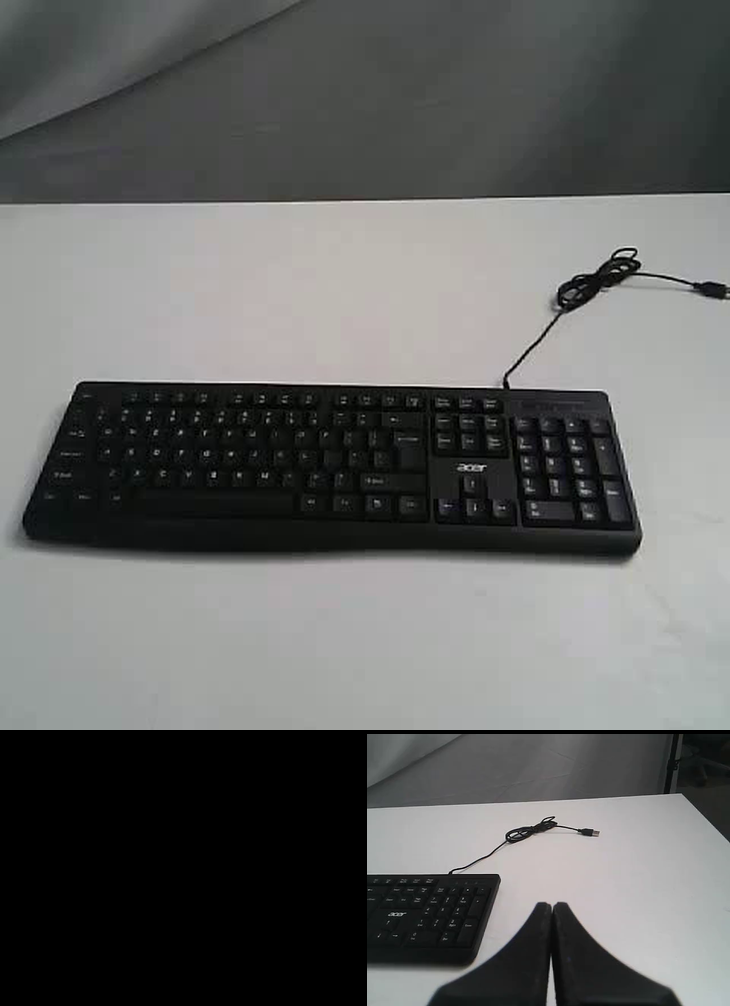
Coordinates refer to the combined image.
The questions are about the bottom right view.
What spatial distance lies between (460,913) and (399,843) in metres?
0.279

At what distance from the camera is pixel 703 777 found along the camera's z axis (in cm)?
236.6

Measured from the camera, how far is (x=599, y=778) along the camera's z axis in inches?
40.54

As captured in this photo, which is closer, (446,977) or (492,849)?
(446,977)

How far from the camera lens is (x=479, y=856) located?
1.533 ft

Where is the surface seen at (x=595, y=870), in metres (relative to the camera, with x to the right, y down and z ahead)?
(0.071, 0.018, 0.415)

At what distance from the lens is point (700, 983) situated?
26.3 cm

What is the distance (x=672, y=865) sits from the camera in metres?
0.414

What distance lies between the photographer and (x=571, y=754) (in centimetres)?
99.0

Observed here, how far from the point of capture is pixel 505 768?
1.020m

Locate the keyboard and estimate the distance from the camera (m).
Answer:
(424,912), 0.324 m

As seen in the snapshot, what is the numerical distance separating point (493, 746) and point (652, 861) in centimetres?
76.2

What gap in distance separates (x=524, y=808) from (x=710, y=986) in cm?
47.1

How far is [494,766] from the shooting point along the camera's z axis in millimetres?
1015

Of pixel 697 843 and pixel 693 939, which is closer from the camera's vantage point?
pixel 693 939

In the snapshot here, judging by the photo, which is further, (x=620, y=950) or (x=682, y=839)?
(x=682, y=839)

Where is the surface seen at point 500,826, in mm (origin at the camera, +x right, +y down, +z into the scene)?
(-95, -64, 553)

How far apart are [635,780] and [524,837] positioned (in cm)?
68.5
